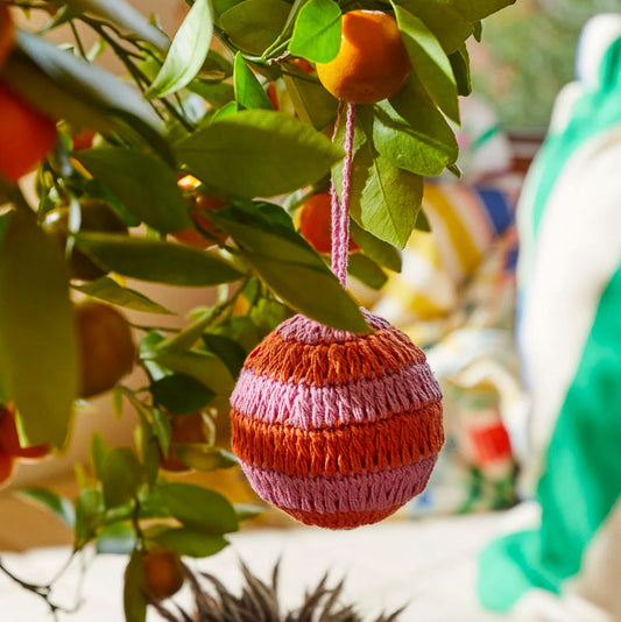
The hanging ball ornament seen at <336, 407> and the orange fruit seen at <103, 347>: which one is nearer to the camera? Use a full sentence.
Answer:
Of the orange fruit seen at <103, 347> and the hanging ball ornament seen at <336, 407>, the one nearer the lens is the orange fruit.
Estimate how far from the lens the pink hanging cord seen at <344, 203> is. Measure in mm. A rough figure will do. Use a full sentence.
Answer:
The distance from the camera to the pink hanging cord seen at <344, 203> is 613 mm.
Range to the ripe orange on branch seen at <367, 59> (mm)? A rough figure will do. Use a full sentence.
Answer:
The z-distance from the camera to the ripe orange on branch seen at <367, 59> is 556 mm.
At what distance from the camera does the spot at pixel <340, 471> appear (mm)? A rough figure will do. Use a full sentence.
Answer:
The range from the camera to the spot at pixel <340, 471> is 614 mm.
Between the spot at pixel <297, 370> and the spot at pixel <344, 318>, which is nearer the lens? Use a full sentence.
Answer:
Measured from the camera, the closer of the spot at pixel <344, 318> and the spot at pixel <297, 370> is the spot at pixel <344, 318>.
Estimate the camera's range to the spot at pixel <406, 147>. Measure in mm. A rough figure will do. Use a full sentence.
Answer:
The estimated depth of the spot at pixel <406, 147> from the camera is 597 mm.
